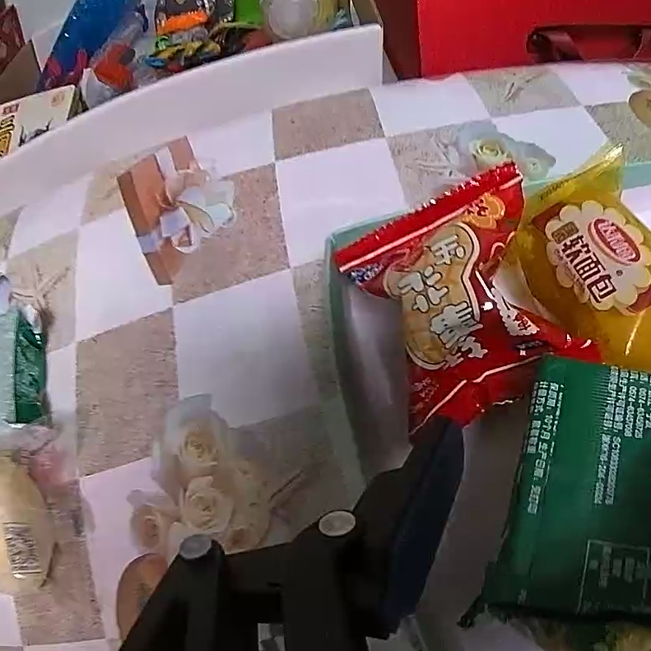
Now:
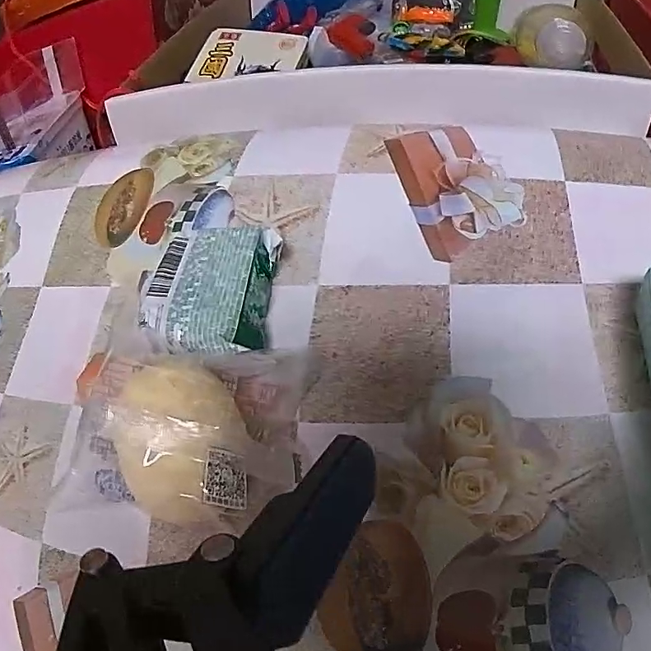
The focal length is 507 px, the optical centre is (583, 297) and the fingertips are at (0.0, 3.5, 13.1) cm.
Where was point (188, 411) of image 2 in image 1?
out of view
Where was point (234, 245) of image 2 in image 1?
[2, 331]
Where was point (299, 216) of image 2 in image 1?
[56, 279]
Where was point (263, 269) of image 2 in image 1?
[32, 343]
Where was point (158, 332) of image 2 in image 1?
out of view
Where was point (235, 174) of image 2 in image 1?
[9, 256]
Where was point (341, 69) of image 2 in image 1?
[92, 112]
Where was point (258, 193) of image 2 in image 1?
[26, 269]
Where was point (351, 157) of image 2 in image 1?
[90, 205]
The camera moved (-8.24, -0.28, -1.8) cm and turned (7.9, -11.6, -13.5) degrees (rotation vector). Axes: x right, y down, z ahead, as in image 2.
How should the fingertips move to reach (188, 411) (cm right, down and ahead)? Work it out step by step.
Match in image 1: out of view, so can't triangulate
Estimated depth ≈ 12.1 cm
Right of the camera ≈ -12.5 cm
Down from the camera ≈ 3.6 cm
From the fingertips = (right, down, depth) - fingertips = (-12.5, 3.6, 12.1) - (0.0, 3.5, 13.1) = (-12.5, 0.1, -1.0) cm
Between the fingers? no
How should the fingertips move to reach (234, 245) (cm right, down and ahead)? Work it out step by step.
Match in image 1: (2, 331)
Lens distortion: too large to triangulate
Estimated depth ≈ 17.3 cm
Right of the camera ≈ -14.5 cm
Down from the camera ≈ -2.2 cm
From the fingertips = (right, down, depth) - fingertips = (-14.5, -2.2, 17.3) - (0.0, 3.5, 13.1) = (-14.5, -5.7, 4.2) cm
Between the fingers? no
